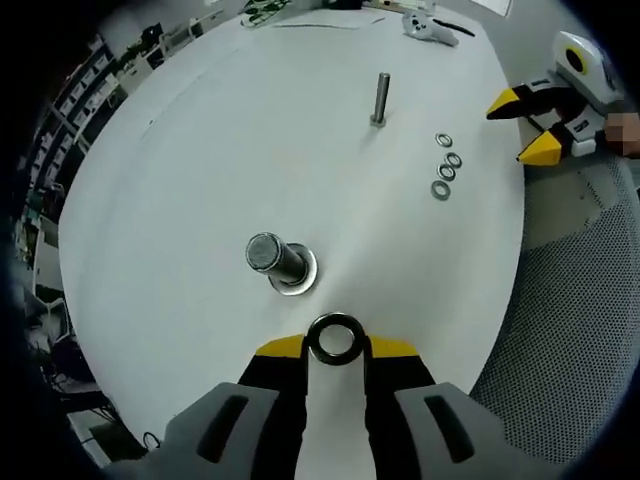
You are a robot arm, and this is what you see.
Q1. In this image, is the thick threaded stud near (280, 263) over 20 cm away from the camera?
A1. No

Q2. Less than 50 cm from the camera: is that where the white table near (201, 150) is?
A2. Yes

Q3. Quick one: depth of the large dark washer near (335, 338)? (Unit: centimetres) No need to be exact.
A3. 14 cm

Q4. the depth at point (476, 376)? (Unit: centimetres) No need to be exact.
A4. 12 cm

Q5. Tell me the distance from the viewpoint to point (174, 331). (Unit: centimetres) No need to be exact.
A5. 15 cm

